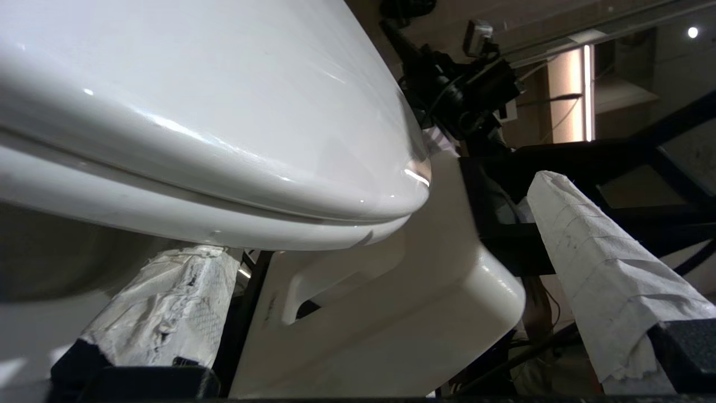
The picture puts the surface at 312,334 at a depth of 28.5 centimeters.
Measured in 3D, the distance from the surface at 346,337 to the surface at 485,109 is 39.6 centimeters.
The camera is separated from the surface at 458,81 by 50.9 centimeters.
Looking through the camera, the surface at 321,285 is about 34.8 centimeters away.
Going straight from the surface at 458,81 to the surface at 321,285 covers 34.7 centimeters.
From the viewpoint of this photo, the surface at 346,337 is 25.7 centimeters away.
